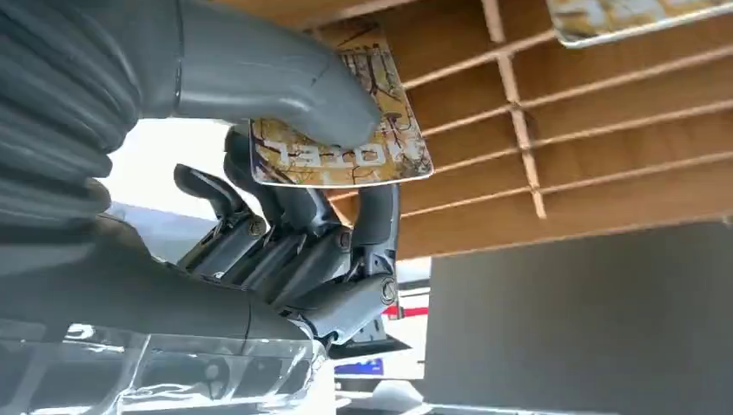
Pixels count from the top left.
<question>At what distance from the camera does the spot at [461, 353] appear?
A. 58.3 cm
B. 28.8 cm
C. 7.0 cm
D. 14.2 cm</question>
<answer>B.</answer>
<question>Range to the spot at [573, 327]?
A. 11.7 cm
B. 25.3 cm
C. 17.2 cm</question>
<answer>B.</answer>
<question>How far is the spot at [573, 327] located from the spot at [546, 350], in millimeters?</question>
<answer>24 mm</answer>
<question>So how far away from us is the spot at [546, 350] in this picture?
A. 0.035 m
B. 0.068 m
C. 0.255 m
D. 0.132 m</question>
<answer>C.</answer>
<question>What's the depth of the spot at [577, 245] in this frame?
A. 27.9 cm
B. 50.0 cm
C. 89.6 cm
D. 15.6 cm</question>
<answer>A.</answer>
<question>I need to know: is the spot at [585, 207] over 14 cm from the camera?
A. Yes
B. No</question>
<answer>A.</answer>
